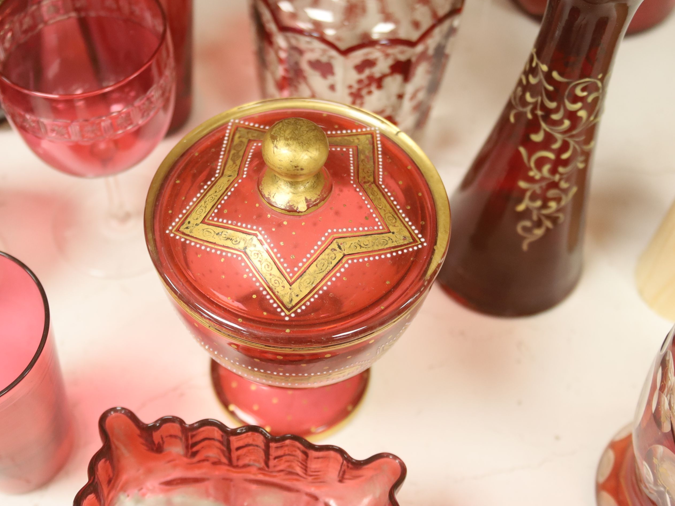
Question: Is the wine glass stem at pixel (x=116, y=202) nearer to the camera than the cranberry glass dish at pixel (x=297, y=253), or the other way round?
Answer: The cranberry glass dish is closest.

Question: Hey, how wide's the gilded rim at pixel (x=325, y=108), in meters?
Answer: My estimate is 0.120 m.

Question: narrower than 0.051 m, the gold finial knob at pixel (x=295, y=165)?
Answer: yes

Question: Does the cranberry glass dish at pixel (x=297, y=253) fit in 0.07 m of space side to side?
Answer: no

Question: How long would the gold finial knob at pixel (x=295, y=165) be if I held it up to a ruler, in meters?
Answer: About 0.034 m.

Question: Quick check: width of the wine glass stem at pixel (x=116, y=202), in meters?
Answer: Something like 0.009 m.

